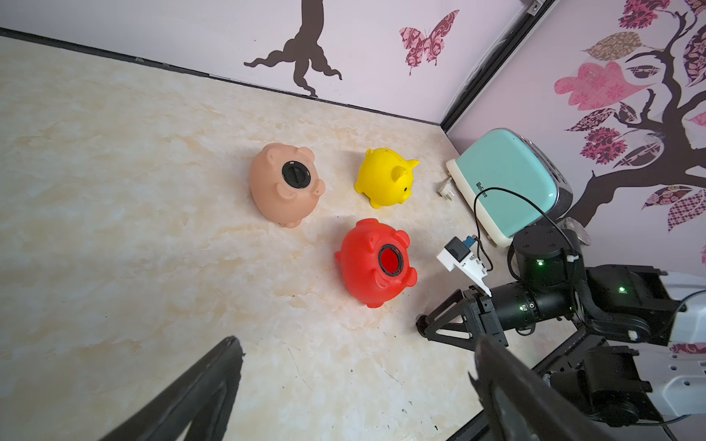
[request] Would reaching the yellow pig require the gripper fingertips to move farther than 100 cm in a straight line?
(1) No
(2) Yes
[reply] (1)
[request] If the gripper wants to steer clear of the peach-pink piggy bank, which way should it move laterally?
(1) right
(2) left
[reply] (1)
